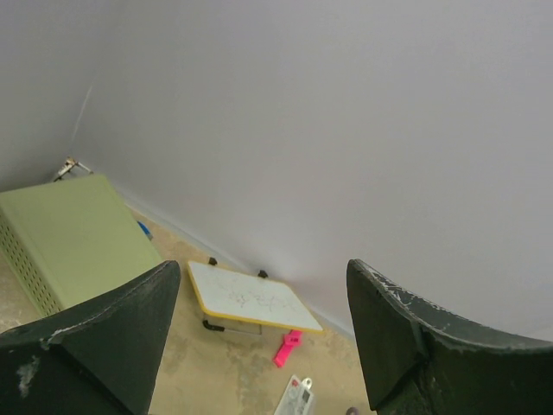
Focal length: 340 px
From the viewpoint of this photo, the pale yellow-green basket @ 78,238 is 0.59 meters away.
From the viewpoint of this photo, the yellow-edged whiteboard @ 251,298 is 0.73 meters away.
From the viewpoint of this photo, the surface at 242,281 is 0.80 meters away.
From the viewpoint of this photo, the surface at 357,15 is 0.52 meters away.
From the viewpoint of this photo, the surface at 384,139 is 0.63 meters away.
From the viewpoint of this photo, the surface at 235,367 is 0.72 meters away.
